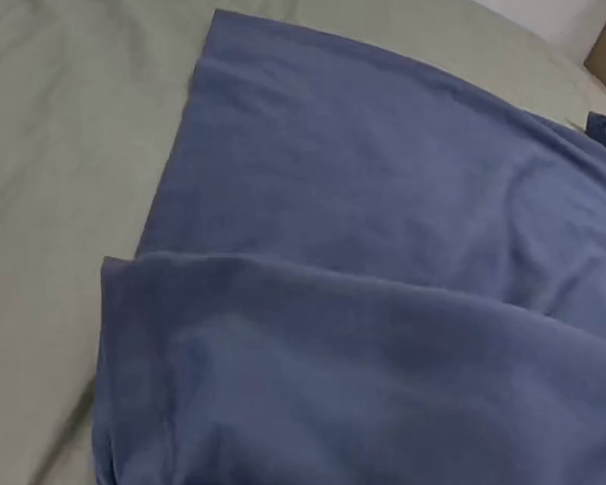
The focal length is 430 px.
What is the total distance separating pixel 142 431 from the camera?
0.12 meters

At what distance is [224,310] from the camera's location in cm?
15.1

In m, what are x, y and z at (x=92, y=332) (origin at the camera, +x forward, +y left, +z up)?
(0.138, 0.074, -0.031)

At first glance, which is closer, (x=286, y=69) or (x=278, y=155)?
(x=278, y=155)

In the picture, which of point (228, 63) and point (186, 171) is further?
point (228, 63)

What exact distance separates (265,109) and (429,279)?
13.9 centimetres

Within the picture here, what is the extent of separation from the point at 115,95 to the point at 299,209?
13.2cm

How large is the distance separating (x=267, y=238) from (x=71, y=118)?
0.426 feet

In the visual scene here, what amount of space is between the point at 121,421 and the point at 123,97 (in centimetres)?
19.4

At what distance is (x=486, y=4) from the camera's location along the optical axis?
95.4cm

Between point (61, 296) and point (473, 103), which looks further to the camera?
point (473, 103)

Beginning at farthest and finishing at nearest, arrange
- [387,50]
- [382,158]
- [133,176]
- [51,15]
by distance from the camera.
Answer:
[387,50] > [51,15] > [382,158] > [133,176]

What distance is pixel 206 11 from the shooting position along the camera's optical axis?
0.36 metres

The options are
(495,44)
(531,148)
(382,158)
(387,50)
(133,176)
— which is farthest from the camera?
(495,44)

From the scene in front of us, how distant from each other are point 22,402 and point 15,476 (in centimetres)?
2.6

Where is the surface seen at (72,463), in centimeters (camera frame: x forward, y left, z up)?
(10.7, 6.8, -6.7)

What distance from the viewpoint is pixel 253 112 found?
259 mm

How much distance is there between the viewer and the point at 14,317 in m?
0.13

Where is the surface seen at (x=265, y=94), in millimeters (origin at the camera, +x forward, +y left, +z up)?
(278, 20, 96)

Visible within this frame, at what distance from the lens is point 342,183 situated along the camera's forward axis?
0.24 m

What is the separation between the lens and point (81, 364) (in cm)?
12.9

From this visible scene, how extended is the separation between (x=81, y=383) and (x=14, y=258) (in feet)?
0.21

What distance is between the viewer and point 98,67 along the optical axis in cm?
25.5
